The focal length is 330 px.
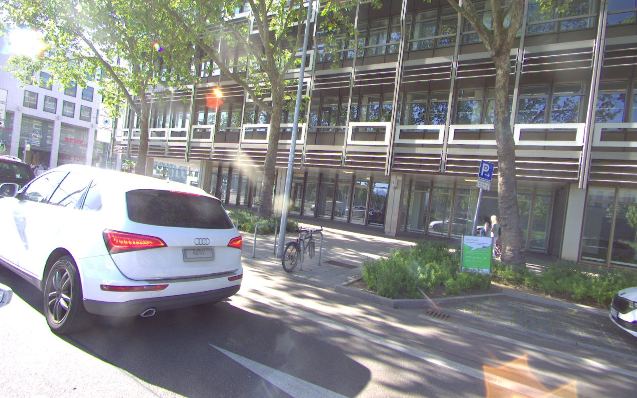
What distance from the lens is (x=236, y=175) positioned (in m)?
26.8

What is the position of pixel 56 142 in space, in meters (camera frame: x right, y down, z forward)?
(-44.87, -10.76, 55.78)

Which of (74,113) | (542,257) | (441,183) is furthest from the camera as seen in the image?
(74,113)

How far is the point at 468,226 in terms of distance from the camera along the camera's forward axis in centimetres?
1823

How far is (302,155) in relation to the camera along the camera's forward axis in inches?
727

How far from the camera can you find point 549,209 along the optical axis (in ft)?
53.8

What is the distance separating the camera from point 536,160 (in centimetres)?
1374

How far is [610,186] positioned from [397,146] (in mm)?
8611

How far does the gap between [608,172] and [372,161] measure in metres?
9.02

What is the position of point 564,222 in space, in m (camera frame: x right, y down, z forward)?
(9.87, 0.57, 13.19)

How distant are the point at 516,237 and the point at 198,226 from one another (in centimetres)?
907

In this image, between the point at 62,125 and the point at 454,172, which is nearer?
the point at 454,172

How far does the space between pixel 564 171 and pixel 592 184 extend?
5.44ft

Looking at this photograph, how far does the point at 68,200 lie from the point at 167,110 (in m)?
26.4

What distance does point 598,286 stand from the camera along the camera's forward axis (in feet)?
24.8

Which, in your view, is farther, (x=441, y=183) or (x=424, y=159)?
(x=441, y=183)

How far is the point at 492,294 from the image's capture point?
7364mm

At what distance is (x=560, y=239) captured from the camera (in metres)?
13.8

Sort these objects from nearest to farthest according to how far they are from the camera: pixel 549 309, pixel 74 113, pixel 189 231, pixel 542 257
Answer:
pixel 189 231 < pixel 549 309 < pixel 542 257 < pixel 74 113

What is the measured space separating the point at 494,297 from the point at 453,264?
2.79 metres

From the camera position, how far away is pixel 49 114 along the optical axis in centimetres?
5463

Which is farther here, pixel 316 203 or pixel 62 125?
pixel 62 125

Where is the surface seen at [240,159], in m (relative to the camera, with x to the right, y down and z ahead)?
(-5.05, -2.98, 20.91)
